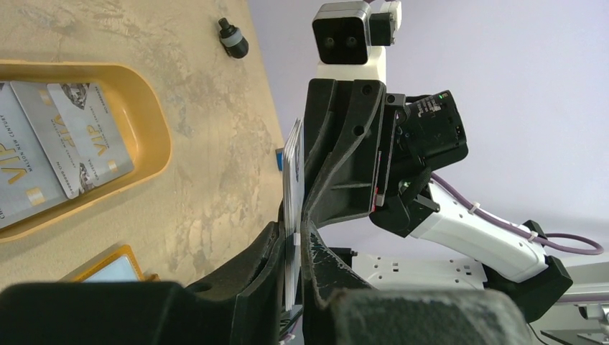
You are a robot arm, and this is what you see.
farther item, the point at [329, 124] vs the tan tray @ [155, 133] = the tan tray @ [155, 133]
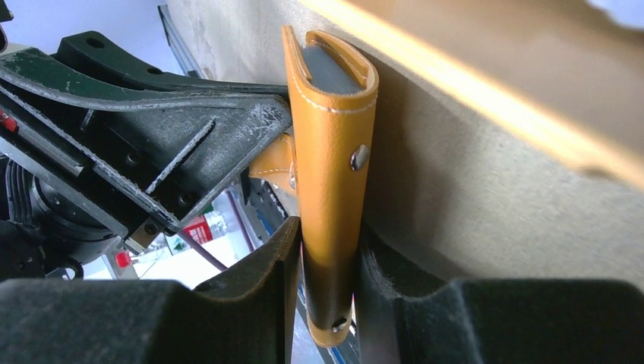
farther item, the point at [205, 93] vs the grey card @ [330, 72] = the point at [205, 93]
